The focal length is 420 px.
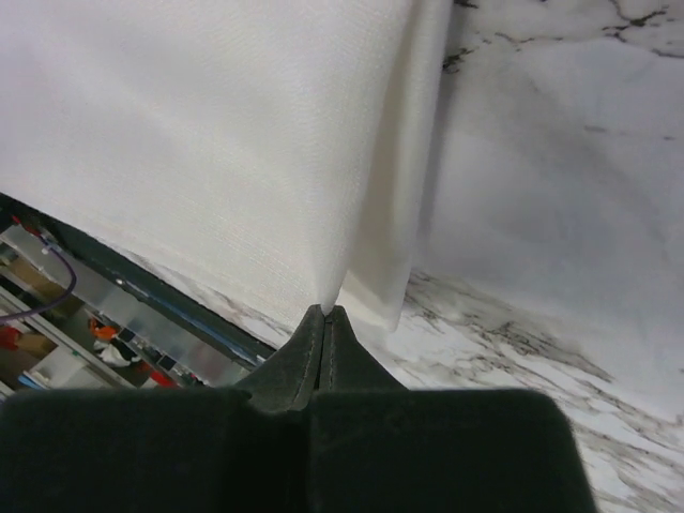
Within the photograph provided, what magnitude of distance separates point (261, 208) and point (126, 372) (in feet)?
7.488

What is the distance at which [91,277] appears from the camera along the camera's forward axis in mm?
615

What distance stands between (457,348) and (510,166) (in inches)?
4.11

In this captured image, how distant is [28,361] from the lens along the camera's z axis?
2.124 metres

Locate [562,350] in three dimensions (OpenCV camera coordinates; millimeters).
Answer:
(76, 32, 143)

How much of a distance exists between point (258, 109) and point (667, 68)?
9.9 centimetres

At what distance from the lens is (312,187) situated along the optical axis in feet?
0.449

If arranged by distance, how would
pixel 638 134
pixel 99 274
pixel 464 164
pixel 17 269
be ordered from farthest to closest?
pixel 17 269
pixel 99 274
pixel 464 164
pixel 638 134

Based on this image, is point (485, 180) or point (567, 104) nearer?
point (567, 104)

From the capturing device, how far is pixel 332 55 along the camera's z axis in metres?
0.099

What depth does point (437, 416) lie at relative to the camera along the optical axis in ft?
0.106

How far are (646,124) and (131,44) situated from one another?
0.146 meters

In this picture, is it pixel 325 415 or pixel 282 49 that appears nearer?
pixel 325 415

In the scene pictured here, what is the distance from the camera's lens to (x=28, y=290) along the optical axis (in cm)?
233.8

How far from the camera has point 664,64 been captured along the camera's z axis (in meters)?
0.069

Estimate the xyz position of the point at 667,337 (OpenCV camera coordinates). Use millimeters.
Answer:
(89, 22, 113)

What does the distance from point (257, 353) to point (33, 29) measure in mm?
317

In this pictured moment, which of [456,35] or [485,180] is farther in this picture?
[485,180]

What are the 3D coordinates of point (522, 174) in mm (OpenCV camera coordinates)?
(43, -20, 99)

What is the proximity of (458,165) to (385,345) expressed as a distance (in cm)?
13.5

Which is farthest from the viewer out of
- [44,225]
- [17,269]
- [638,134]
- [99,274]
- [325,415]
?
[17,269]

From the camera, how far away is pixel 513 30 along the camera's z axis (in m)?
0.077

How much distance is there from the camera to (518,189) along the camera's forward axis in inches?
4.06
